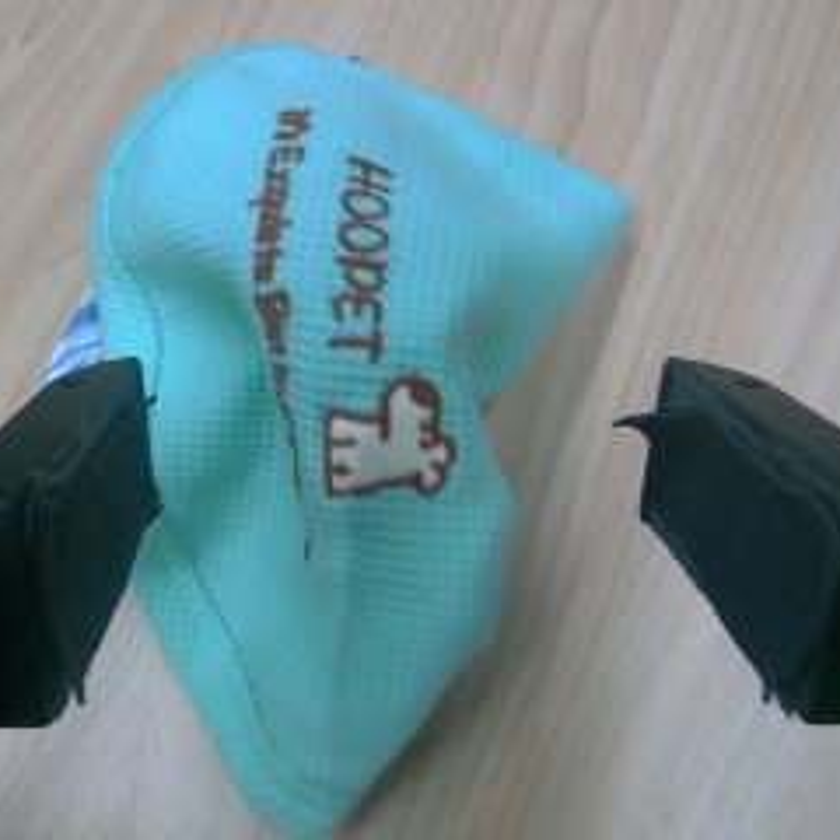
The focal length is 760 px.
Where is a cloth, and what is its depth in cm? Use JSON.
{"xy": [341, 435], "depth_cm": 14.0}
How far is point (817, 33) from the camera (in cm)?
19.9
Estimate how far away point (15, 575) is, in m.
0.073
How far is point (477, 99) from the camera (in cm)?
21.4
